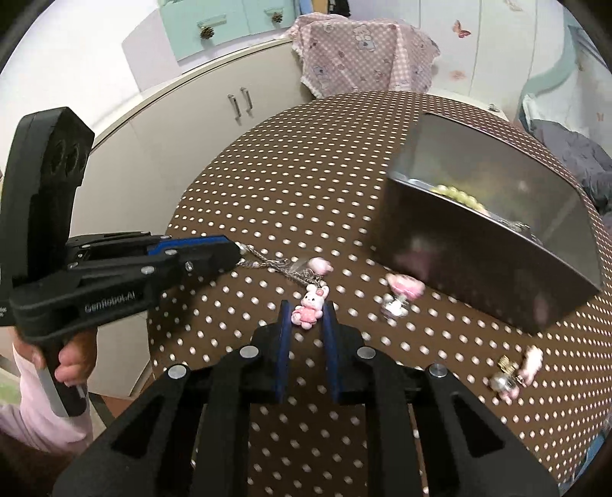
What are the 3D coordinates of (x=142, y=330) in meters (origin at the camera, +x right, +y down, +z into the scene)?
(-0.561, 0.282, 0.637)

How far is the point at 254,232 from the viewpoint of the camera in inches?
6.86

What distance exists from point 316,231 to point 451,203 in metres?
0.10

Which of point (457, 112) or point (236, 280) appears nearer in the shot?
point (236, 280)

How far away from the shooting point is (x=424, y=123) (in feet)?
0.43

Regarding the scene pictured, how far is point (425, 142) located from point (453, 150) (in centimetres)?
2.2

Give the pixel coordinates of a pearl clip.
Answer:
(513, 373)

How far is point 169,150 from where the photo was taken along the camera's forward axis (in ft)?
1.82

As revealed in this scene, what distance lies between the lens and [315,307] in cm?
13.0

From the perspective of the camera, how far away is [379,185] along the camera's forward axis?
18.6 centimetres

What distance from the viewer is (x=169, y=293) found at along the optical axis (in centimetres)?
15.4

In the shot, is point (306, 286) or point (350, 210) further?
point (350, 210)

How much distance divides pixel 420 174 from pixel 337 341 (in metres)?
0.16

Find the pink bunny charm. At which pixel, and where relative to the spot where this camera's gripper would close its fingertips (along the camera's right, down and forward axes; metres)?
(311, 306), offset (0.002, -0.004, 0.002)

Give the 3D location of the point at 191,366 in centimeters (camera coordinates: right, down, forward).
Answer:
(-7.1, 7.3, 12.1)

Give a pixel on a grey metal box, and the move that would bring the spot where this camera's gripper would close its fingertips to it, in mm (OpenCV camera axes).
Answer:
(486,244), offset (80, -38, -46)

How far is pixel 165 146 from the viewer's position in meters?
0.54

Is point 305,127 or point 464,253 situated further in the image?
point 305,127

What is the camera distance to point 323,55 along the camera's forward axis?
0.80 metres
